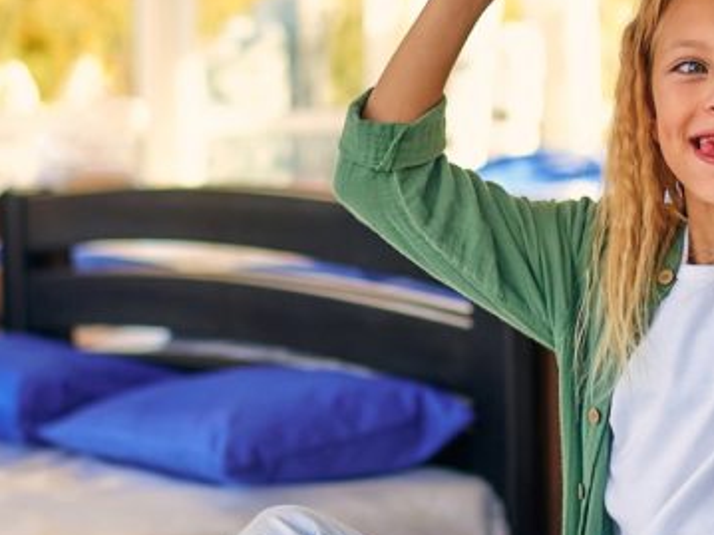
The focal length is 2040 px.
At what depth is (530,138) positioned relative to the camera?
799 centimetres

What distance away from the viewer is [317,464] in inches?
102

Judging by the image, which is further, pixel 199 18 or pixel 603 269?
pixel 199 18

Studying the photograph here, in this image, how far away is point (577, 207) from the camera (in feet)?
5.42

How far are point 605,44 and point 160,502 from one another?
6012mm

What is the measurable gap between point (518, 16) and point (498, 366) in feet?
18.7

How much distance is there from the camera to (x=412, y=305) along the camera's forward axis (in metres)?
2.79

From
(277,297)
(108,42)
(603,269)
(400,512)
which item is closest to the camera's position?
(603,269)

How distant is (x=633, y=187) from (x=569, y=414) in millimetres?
183

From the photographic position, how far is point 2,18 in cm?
750

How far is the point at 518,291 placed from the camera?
162 centimetres

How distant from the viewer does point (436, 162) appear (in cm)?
163

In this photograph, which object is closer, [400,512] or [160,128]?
[400,512]

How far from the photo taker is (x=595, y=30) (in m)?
8.14

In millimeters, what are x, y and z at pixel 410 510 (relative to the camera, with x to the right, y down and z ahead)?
(67, 299, 2525)

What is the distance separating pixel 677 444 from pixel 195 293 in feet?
5.89

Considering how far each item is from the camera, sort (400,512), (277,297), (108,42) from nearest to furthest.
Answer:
(400,512) → (277,297) → (108,42)

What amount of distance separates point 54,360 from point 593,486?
65.1 inches

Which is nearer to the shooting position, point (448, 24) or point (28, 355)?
point (448, 24)

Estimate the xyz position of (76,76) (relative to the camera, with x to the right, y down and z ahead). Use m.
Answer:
(-1.04, -0.71, 7.70)

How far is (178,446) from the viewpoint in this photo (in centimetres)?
261

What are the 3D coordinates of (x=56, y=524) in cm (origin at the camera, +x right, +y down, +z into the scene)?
(-35, 30, 242)

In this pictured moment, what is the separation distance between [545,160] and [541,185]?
1.68 ft
